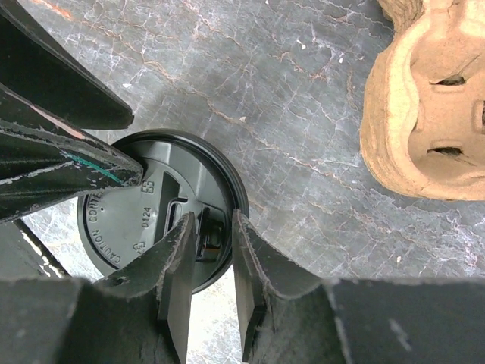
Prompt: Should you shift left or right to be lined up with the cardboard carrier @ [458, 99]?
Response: Right.

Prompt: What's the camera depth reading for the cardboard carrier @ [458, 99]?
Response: 21.2 cm.

